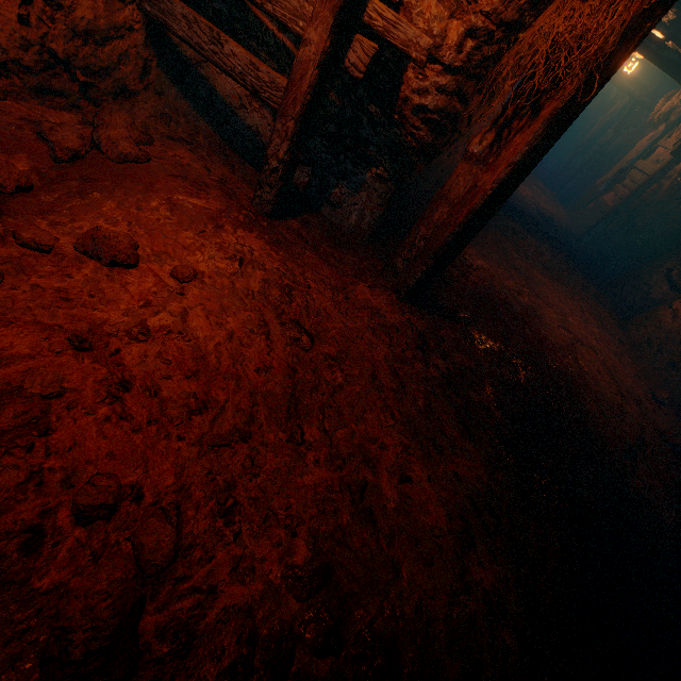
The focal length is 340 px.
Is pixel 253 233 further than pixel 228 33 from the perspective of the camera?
No

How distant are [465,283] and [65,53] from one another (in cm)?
443

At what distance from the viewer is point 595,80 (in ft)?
6.75

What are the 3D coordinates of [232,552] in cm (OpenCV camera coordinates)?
(-50, 99, 159)

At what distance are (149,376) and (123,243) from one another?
86 centimetres

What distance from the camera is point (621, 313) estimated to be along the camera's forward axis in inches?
290

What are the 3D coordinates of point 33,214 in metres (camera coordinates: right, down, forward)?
(-1.94, -0.80, 2.15)

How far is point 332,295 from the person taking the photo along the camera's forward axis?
3066 millimetres

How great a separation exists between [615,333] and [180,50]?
764cm

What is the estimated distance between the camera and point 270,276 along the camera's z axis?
2732 millimetres

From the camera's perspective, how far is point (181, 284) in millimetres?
2270

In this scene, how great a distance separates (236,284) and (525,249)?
6728mm

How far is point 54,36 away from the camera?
8.70ft

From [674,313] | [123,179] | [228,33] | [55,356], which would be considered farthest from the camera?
[674,313]

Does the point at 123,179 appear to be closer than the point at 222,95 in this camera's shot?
Yes

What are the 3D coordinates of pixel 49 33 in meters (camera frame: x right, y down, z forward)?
(-2.24, -2.36, 2.62)

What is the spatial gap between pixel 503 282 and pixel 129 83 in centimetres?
511

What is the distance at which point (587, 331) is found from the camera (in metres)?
5.61

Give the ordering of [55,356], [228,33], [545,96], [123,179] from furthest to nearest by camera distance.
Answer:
[228,33] → [123,179] → [545,96] → [55,356]

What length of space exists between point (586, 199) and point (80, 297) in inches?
585

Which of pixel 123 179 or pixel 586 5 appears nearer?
pixel 586 5

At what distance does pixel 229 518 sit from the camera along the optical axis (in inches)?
66.4

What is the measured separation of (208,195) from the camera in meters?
2.85
